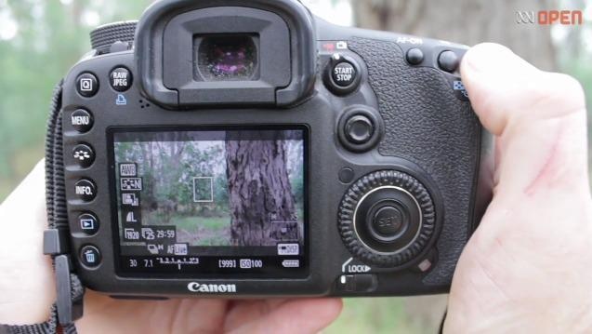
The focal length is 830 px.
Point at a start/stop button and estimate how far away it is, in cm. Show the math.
Location: (342, 74)
Edge pixels: (340, 54), (343, 94)
Size in pixels = sqrt((343 - 340)**2 + (94 - 54)**2) = 40 px
Real size ~ 1.3 cm
Distance = focal length * real size / size in pixels = 830 * 1.3 / 40 = 27.0 cm
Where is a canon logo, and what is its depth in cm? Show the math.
Location: (211, 287)
Edge pixels: (187, 287), (235, 288)
Size in pixels = sqrt((235 - 187)**2 + (288 - 287)**2) = 48 px
Real size ~ 1.6 cm
Distance = focal length * real size / size in pixels = 830 * 1.6 / 48 = 27.7 cm
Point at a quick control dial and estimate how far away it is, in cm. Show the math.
Location: (387, 219)
Edge pixels: (345, 244), (428, 193)
Size in pixels = sqrt((428 - 345)**2 + (244 - 193)**2) = 97 px
Real size ~ 3.2 cm
Distance = focal length * real size / size in pixels = 830 * 3.2 / 97 = 27.4 cm
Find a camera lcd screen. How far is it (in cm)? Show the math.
Location: (210, 201)
Edge pixels: (111, 192), (305, 207)
Size in pixels = sqrt((305 - 111)**2 + (207 - 192)**2) = 195 px
Real size ~ 6.2 cm
Distance = focal length * real size / size in pixels = 830 * 6.2 / 195 = 26.4 cm
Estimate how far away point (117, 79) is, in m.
0.265
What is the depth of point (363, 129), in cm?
26.5
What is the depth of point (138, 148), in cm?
26.5
